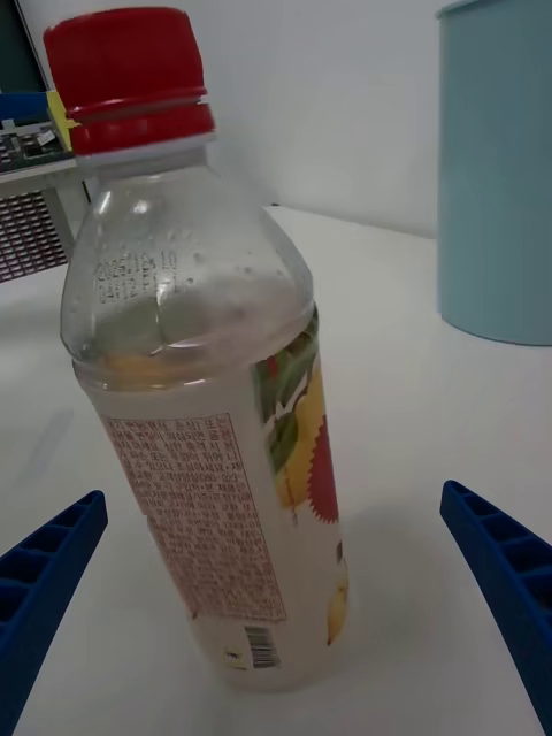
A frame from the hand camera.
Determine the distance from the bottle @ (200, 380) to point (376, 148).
Looks like 620 mm.
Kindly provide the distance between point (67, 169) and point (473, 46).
It's about 1351 mm.
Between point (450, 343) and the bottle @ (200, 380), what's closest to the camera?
the bottle @ (200, 380)
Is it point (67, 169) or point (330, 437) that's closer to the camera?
Point (330, 437) sits closer.
